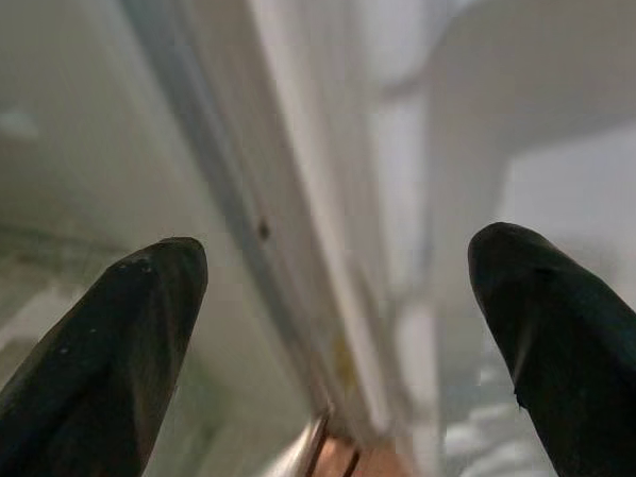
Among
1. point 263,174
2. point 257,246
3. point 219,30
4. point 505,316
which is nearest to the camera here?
point 505,316

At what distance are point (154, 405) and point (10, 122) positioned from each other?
8.53 inches

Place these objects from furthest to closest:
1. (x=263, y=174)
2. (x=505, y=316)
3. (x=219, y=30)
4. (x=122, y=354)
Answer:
(x=263, y=174), (x=219, y=30), (x=505, y=316), (x=122, y=354)

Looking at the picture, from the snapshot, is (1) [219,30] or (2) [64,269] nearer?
(1) [219,30]

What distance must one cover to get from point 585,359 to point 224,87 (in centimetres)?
14.9

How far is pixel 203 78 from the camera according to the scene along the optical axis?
0.550ft

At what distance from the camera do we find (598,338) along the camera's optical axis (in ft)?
0.20

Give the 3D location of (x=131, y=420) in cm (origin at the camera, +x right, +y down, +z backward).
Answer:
(-2.8, 2.7, -6.4)

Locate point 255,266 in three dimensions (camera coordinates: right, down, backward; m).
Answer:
(-0.036, 0.016, -0.249)

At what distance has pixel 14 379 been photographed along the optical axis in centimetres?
5.6

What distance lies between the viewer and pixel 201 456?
391mm

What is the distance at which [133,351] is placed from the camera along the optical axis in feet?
0.21

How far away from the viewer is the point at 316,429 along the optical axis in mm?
401

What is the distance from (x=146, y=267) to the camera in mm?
74

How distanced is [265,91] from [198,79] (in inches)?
1.22

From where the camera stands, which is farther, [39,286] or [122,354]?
[39,286]

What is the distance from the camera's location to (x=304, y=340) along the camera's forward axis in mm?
294

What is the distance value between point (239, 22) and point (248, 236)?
4.51 inches

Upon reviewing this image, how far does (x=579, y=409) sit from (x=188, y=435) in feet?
1.28

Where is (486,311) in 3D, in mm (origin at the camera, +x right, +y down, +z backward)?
(36, 16, -92)

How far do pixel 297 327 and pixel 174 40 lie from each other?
0.19 m

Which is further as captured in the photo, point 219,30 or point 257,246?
point 257,246

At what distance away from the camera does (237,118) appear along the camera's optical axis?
6.92 inches
